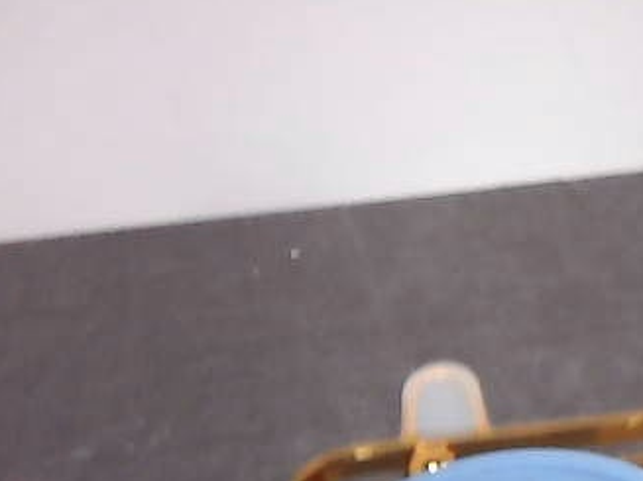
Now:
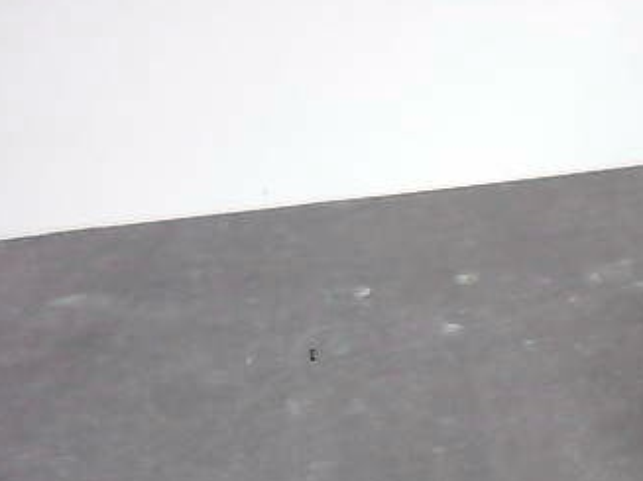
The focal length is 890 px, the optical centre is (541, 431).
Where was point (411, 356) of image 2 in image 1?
out of view
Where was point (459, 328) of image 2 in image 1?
out of view
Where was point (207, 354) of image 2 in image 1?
out of view
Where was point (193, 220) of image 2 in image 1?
out of view
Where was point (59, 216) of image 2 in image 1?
out of view
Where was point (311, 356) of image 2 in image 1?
out of view
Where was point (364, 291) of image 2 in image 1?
out of view
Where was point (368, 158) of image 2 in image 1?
out of view
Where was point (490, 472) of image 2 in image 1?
out of view
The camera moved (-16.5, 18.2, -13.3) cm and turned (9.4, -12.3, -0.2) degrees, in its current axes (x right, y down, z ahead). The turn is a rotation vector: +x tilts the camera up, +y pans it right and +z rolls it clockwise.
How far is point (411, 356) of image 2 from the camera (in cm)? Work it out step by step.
In image 1: out of view, so can't triangulate
Estimated depth: about 46.9 cm
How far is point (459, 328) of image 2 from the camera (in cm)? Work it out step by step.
In image 1: out of view, so can't triangulate
Estimated depth: about 49.6 cm
